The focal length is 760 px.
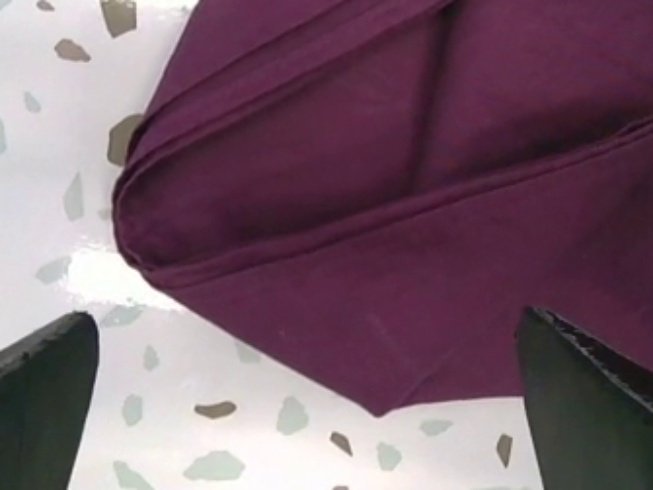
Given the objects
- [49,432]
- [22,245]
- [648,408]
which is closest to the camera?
[648,408]

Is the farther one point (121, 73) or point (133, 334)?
point (133, 334)

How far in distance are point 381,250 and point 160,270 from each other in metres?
0.065

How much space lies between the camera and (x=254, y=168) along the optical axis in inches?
9.55

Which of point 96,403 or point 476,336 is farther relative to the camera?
point 96,403

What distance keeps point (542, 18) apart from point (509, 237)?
0.218 ft

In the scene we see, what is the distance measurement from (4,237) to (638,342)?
214 mm

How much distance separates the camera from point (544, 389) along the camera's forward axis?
13.1 centimetres

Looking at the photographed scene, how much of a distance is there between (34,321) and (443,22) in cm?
16.6

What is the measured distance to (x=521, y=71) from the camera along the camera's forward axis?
8.95 inches

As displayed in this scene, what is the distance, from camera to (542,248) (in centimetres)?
22.3

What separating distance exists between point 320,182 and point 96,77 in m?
0.078

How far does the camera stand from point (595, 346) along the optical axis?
4.72 inches

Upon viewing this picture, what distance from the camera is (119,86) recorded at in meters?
0.240

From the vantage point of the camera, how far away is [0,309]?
0.848 ft

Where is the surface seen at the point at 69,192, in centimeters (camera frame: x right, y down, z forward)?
(-8.3, -1.7, 24.8)

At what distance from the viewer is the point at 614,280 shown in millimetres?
253

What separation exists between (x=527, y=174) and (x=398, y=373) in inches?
2.98

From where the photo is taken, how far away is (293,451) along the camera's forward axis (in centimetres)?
27.0

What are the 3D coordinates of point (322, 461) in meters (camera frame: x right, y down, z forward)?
(-0.001, 0.075, 0.271)

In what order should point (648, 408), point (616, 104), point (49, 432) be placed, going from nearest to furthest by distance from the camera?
point (648, 408), point (49, 432), point (616, 104)

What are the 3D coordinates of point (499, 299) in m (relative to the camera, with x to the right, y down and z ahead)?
(0.053, 0.016, 0.233)

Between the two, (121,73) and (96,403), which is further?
(96,403)
